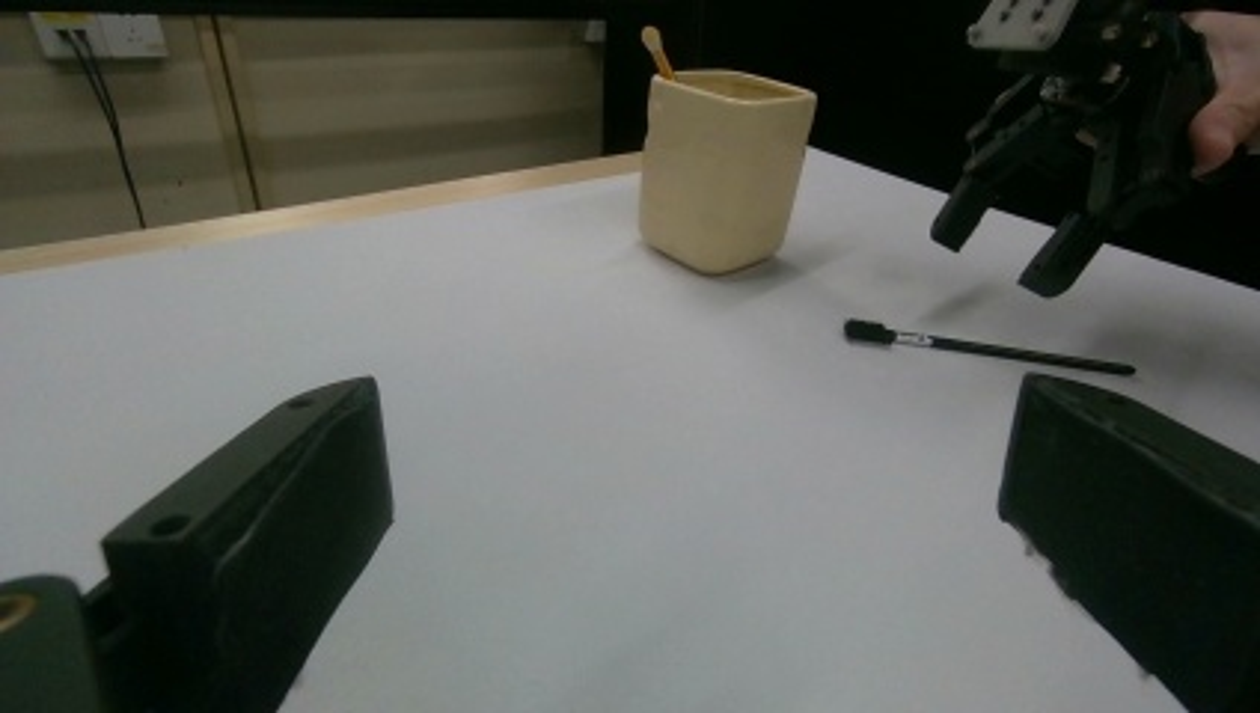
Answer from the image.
### How wide is the cup from the gripper's point of view? I need it in cm. Return JSON.
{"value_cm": 9.8}

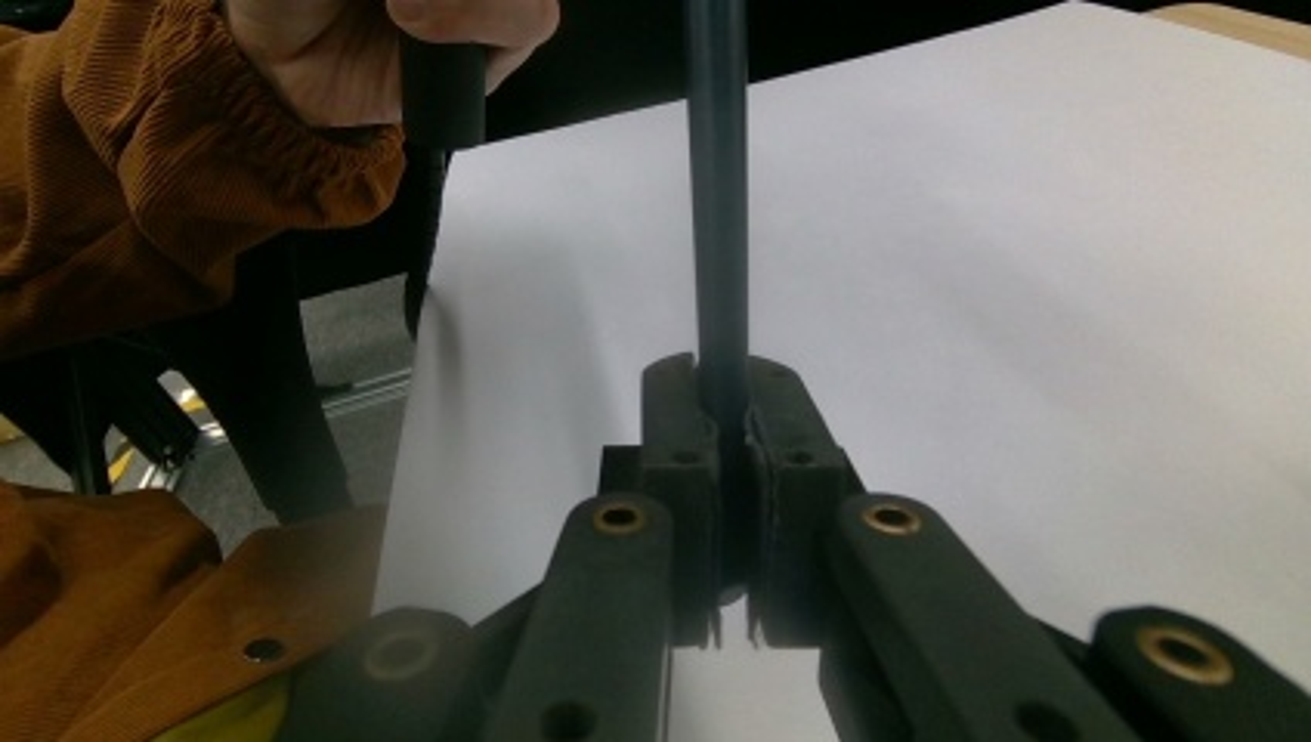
### How wide is the dark handle from the gripper's point of view? I need it in cm. Return JSON.
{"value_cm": 2.2}

